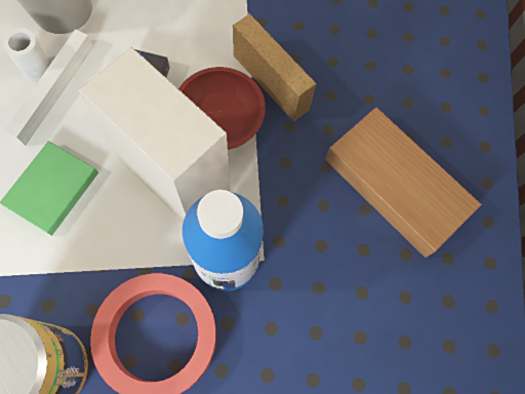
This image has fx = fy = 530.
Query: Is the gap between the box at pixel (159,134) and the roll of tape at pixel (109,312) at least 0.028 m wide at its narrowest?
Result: yes
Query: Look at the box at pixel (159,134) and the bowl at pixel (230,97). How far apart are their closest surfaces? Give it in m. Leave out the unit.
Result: 0.004
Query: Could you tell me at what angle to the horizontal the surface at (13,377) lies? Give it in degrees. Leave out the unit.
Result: 0
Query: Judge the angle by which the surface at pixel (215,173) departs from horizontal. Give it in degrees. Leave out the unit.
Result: 90
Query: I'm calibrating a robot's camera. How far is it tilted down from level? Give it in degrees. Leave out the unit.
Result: 72
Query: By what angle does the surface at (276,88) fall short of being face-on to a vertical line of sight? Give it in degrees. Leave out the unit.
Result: 90
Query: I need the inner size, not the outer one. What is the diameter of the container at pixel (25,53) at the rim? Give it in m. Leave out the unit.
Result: 0.021
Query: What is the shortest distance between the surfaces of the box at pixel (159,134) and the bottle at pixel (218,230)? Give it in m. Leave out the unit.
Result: 0.013
